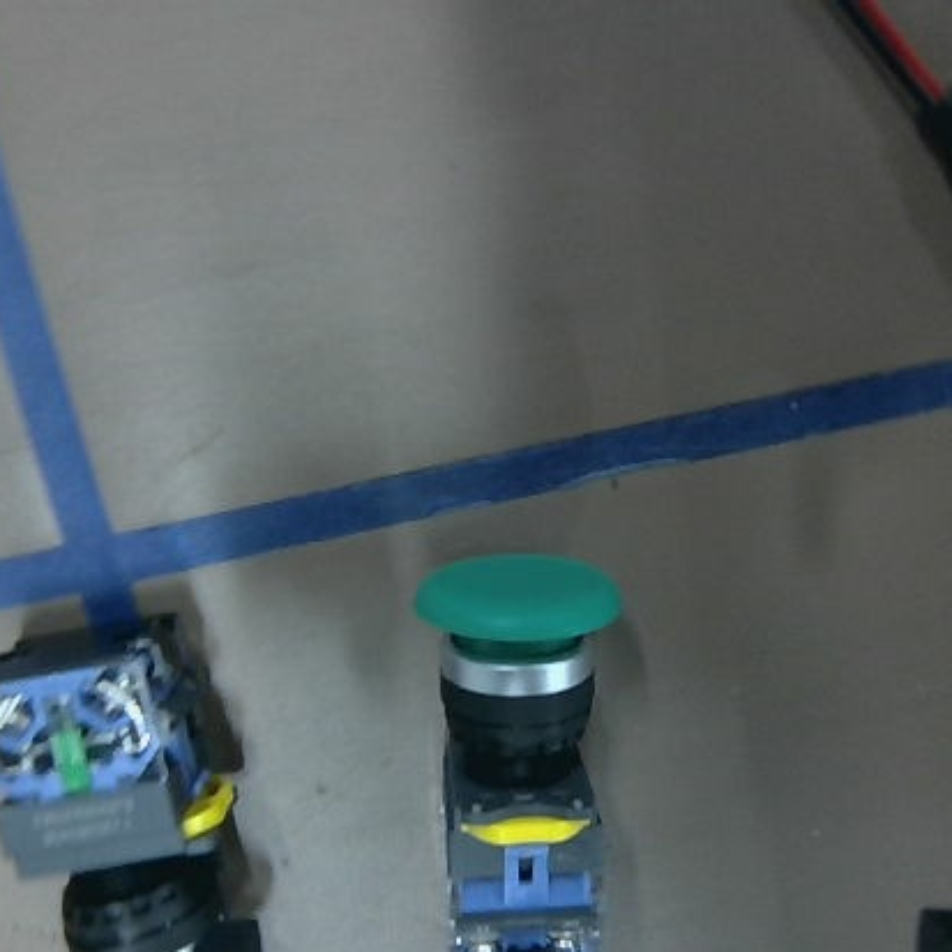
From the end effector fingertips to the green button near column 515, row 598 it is 59 mm.
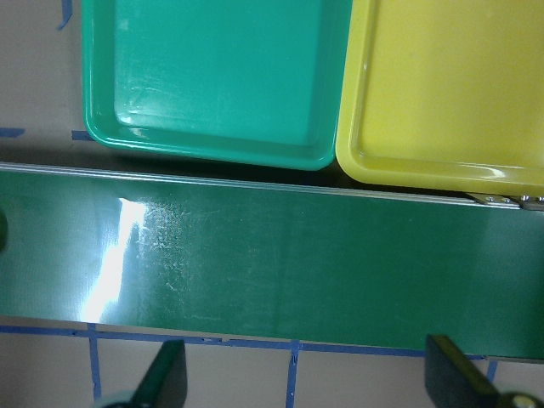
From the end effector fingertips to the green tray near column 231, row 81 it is 297 mm.
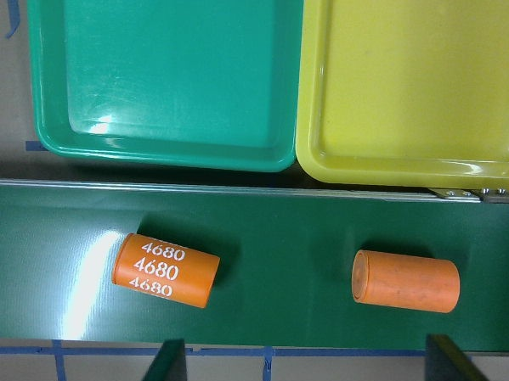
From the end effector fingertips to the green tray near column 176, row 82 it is 303 mm.
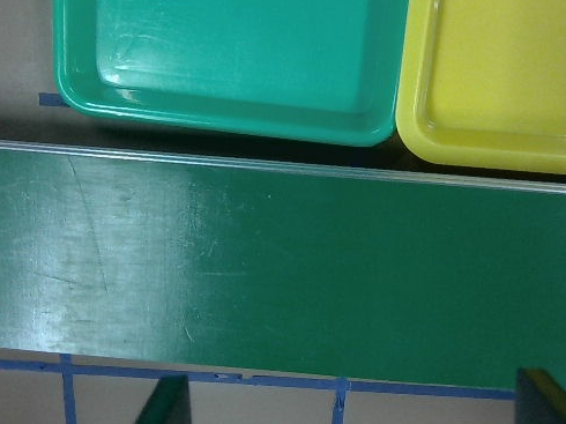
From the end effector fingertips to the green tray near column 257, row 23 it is 297 mm.
